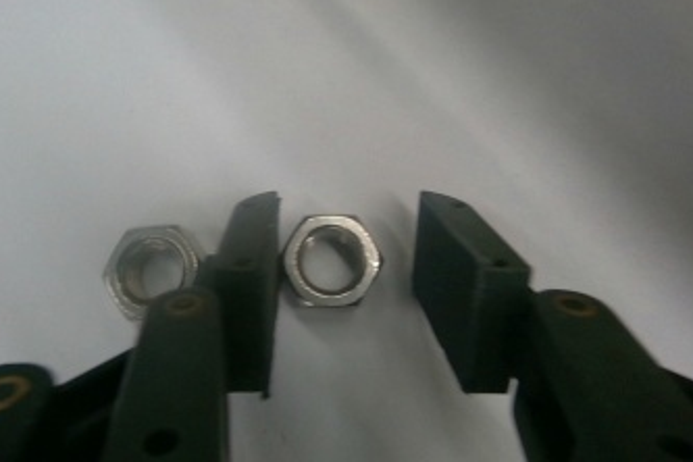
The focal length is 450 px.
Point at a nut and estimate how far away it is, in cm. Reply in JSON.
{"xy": [340, 229], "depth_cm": 10.1}
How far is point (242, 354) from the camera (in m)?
0.071
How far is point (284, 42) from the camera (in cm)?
12.6
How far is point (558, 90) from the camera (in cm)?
12.1
